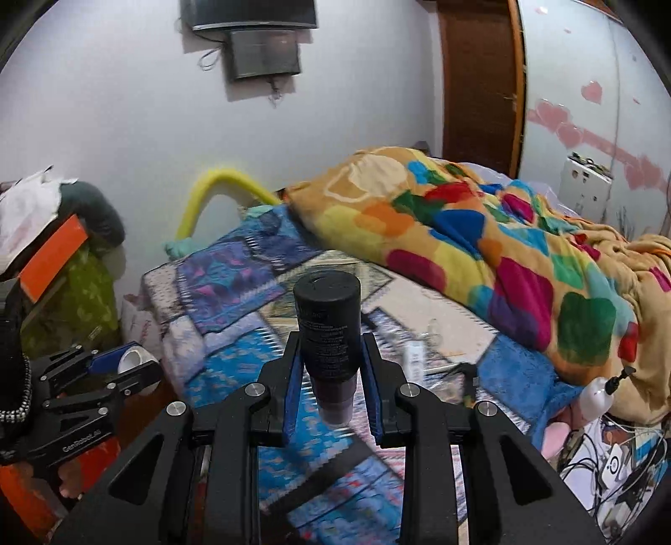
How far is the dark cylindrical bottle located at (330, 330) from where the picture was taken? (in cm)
That's 9.7cm.
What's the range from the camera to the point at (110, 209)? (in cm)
Close to 71.6cm.
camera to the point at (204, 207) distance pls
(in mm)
The point at (204, 207) sits about 1162mm away.
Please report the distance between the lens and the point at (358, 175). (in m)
0.742m.
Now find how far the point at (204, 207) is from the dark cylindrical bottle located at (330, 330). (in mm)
~1286mm
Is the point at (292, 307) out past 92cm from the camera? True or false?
False.
